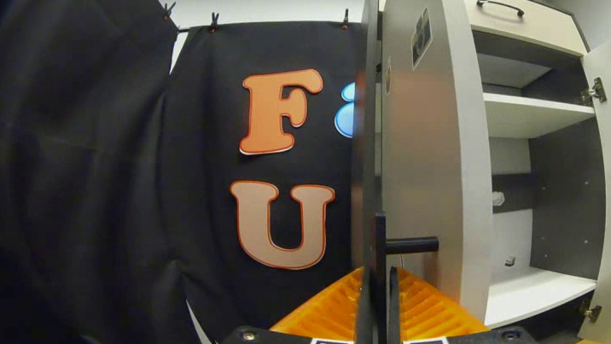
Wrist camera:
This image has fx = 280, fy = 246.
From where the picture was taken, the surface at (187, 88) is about 13.3 inches away.
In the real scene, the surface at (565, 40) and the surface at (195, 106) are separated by 16.9 inches, point to point.
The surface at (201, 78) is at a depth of 13.5 inches.
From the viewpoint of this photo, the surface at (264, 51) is 13.6 inches away.
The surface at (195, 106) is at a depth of 13.3 inches.
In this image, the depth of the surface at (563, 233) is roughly 7.3 inches.
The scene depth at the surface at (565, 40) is 5.1 inches.
